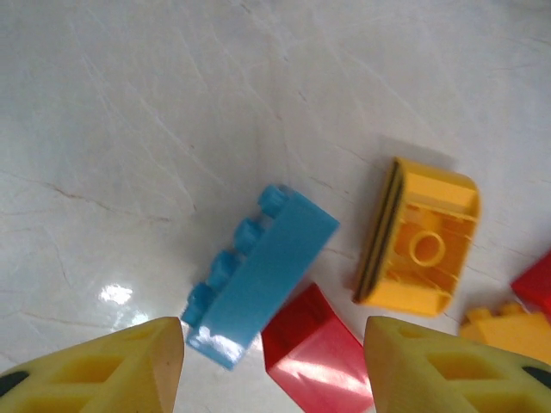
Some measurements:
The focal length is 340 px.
(1) In this picture, how far from the camera is the spot at pixel (238, 212) (millimeters)?
Solution: approximately 140 mm
(2) From this vantage point, how far off is the worktop at pixel (173, 103) (millimeters)?
Solution: approximately 131 mm
(3) Along the viewing direction, how far away is the blue lego at pixel (259, 275) (millimeters)?
Solution: approximately 114 mm
